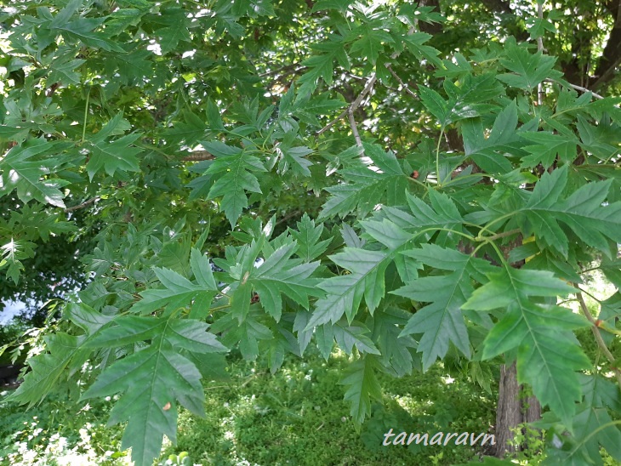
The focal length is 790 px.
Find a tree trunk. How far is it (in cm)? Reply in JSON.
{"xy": [512, 410], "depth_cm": 351.4}
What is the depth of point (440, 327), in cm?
141.6
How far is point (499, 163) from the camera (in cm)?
159.2
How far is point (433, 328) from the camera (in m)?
1.417
